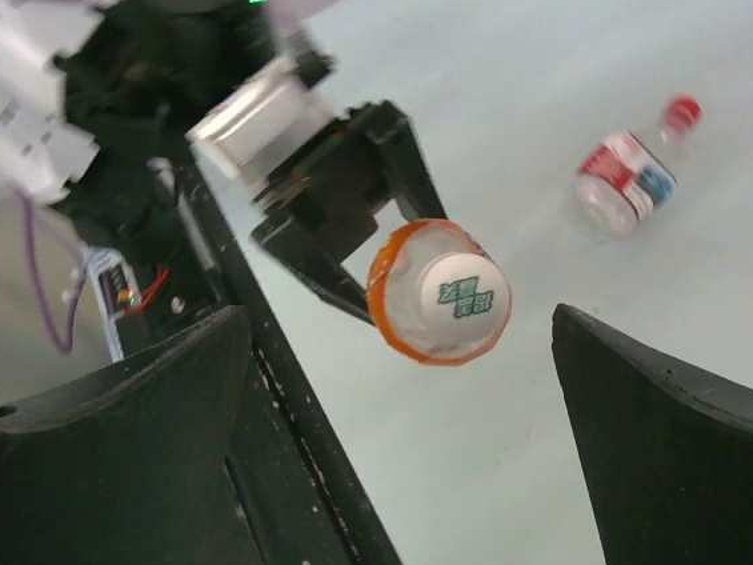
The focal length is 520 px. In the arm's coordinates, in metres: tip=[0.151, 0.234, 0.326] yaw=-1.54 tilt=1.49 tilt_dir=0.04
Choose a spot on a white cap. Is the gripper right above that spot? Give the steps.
White cap: pixel (464, 291)
Where the gripper would land: (466, 498)
Offset right in the picture ≈ 0.019 m
Offset up in the picture ≈ 0.020 m
Picture right, in the arm's axes = (cos(yaw), sin(yaw)) = (cos(-1.54), sin(-1.54)) = (0.031, -1.000)
Picture up, in the arm's axes = (-sin(yaw), cos(yaw)) = (1.000, 0.031)
Move = offset right × picture right + offset up × picture up = 0.019 × (0.031, -1.000) + 0.020 × (1.000, 0.031) = (0.021, -0.018) m
New position = tip + move = (0.151, 0.234) + (0.021, -0.018) = (0.172, 0.216) m
Length of the move = √(0.021² + (-0.018)²) = 0.028 m
Lined up (within 0.02 m)? 0.028 ≥ 0.02, so no
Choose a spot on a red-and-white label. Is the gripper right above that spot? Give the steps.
Red-and-white label: pixel (620, 161)
Where the gripper would land: (466, 498)
Offset right in the picture ≈ 0.164 m
Offset up in the picture ≈ 0.269 m
Picture right, in the arm's axes = (cos(yaw), sin(yaw)) = (cos(-1.54), sin(-1.54)) = (0.031, -1.000)
Picture up, in the arm's axes = (-sin(yaw), cos(yaw)) = (1.000, 0.031)
Move = offset right × picture right + offset up × picture up = 0.164 × (0.031, -1.000) + 0.269 × (1.000, 0.031) = (0.274, -0.156) m
New position = tip + move = (0.151, 0.234) + (0.274, -0.156) = (0.425, 0.078) m
Length of the move = √(0.274² + (-0.156)²) = 0.315 m
Lined up (within 0.02 m)? 0.315 ≥ 0.02, so no
